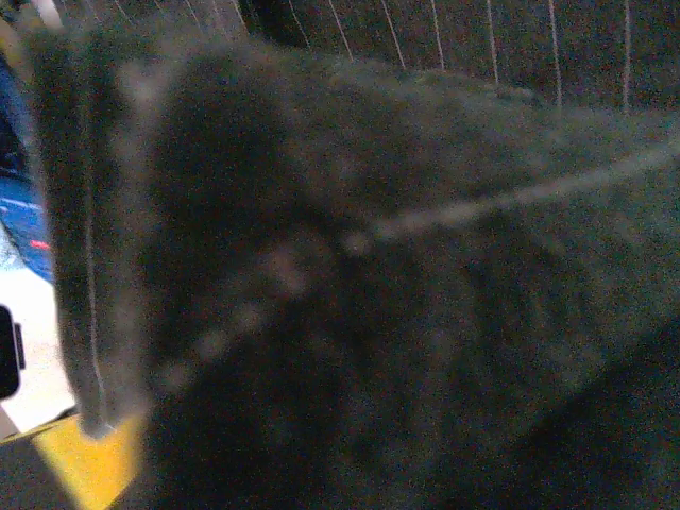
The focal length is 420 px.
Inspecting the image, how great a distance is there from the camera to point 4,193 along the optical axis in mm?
257

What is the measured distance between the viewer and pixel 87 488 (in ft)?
0.407

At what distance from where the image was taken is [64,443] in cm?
12.6

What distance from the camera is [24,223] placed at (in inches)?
11.30
